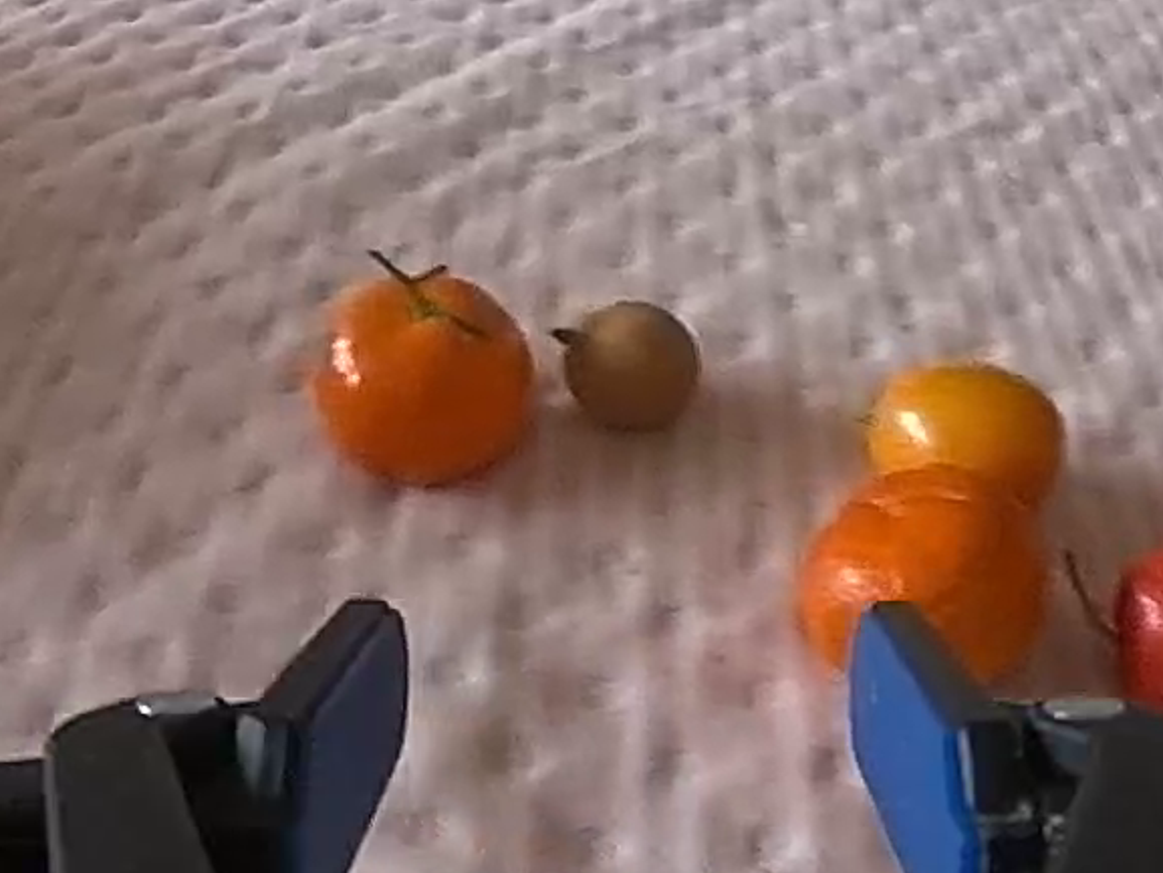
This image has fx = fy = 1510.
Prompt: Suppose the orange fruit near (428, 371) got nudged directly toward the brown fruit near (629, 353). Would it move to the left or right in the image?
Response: right

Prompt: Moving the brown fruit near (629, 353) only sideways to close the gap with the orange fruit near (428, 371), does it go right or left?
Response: left

